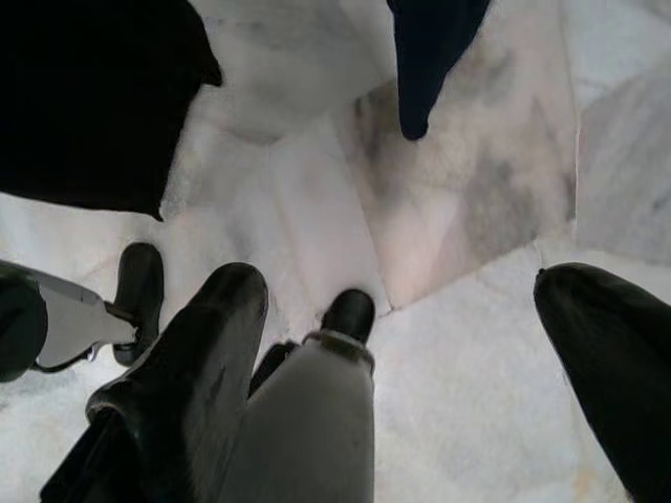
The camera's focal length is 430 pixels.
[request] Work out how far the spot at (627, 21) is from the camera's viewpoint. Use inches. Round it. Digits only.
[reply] 24
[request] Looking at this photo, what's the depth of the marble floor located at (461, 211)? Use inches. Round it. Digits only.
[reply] 25
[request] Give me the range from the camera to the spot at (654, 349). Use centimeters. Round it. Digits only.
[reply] 7
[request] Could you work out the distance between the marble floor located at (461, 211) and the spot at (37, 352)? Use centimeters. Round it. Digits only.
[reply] 53
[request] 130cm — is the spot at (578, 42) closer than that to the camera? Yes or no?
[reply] Yes.
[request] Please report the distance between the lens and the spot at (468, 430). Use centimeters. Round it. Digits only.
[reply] 63
